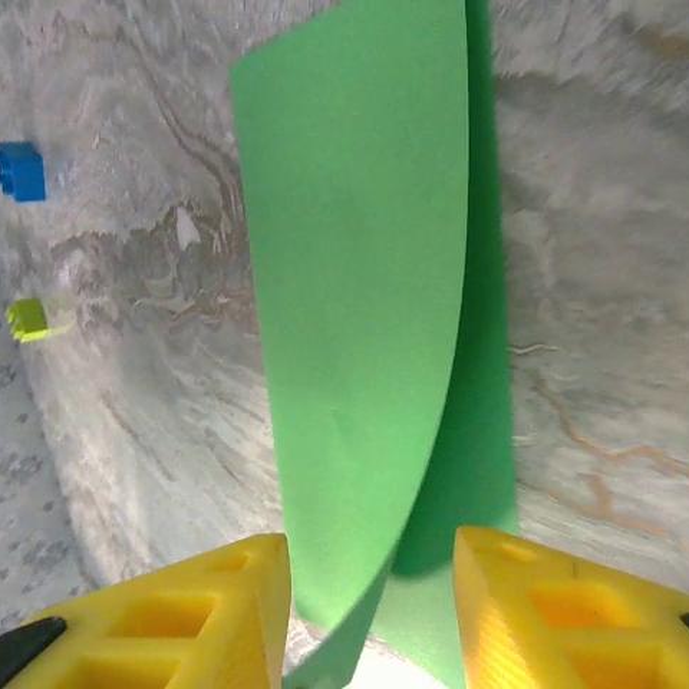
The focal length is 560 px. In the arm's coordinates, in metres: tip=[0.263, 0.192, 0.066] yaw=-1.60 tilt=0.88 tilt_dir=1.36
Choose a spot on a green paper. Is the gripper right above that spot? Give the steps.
Green paper: pixel (362, 114)
Where the gripper would land: (552, 454)
Offset right in the picture ~ -0.059 m
Offset up in the picture ~ 0.075 m
Picture right, in the arm's axes = (cos(yaw), sin(yaw)) = (cos(-1.60), sin(-1.60)) = (-0.029, -1.000)
Picture up, in the arm's axes = (-sin(yaw), cos(yaw)) = (1.000, -0.029)
Move = offset right * picture right + offset up * picture up = -0.059 * (-0.029, -1.000) + 0.075 * (1.000, -0.029) = (0.077, 0.057) m
Goal = tip + move = (0.263, 0.192) + (0.077, 0.057) = (0.340, 0.249) m
Distance to move = sqrt(0.077**2 + 0.057**2) = 0.096 m
Lined up (within 0.02 m)? 0.096 >= 0.02, so no
